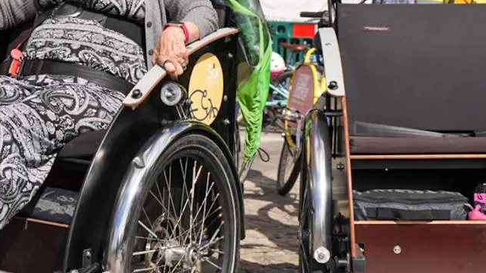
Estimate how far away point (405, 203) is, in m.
2.990
